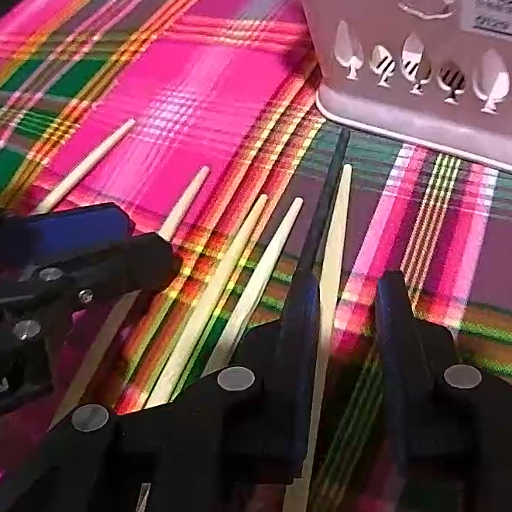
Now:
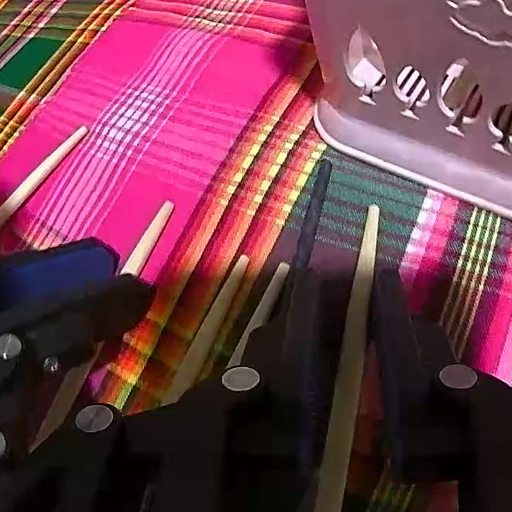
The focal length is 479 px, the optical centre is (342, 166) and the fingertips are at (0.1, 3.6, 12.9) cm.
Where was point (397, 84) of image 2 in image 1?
[372, 61]
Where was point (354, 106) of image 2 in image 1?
[343, 84]
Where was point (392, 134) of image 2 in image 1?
[372, 102]
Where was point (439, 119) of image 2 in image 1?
[405, 85]
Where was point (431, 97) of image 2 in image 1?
[396, 68]
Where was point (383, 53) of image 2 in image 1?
[360, 38]
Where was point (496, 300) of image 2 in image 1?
[457, 216]
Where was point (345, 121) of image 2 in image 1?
[338, 97]
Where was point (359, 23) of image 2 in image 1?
[341, 19]
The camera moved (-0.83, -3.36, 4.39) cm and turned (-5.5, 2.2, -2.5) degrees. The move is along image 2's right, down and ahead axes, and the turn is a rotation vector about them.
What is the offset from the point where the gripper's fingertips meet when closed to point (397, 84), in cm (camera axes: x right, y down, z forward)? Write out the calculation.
In image 1: (372, 61)
Lens distortion: small
With the camera's turn undone = (372, 61) rotated by (5.5, -2.2, 2.5) degrees = (360, 13)
Parallax in y = 13 - 84 = -71 px
Pixels from centre = 13 - 166 = -153 px
Depth = (focal length · move down - pixels from centre · move ahead) / parallax = (479 · (-3.36) - (-153) · 4.39) / (-71) = (-1609.44 - (-671.67)) / (-71) = -937.77 / (-71) = 13.2 cm
Right of the camera = (x - centre x) · depth / focal length = (397 - 342) · 13.2 / 479 = 1.5 cm
Down from the camera = (y - centre y) · depth / focal length = (84 - 166) · 13.2 / 479 = -2.3 cm
Offset = (right, down, depth) - fingertips = (1.5, -2.3, 13.2) - (0.1, 3.6, 12.9) = (1.4, -5.9, 0.3) cm
Between the fingers? no
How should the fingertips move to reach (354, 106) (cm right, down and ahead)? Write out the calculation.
In image 1: (343, 84)
Lens distortion: small
With the camera's turn undone = (343, 84) rotated by (5.5, -2.2, 2.5) degrees = (329, 35)
Parallax in y = 35 - 106 = -71 px
Pixels from centre = 35 - 166 = -131 px
Depth = (focal length · move down - pixels from centre · move ahead) / parallax = (479 · (-3.36) - (-131) · 4.39) / (-71) = (-1609.44 - (-575.09)) / (-71) = -1034.35 / (-71) = 14.6 cm
Right of the camera = (x - centre x) · depth / focal length = (354 - 342) · 14.6 / 479 = 0.4 cm
Down from the camera = (y - centre y) · depth / focal length = (106 - 166) · 14.6 / 479 = -1.8 cm
Offset = (right, down, depth) - fingertips = (0.4, -1.8, 14.6) - (0.1, 3.6, 12.9) = (0.3, -5.4, 1.7) cm
Between the fingers? no
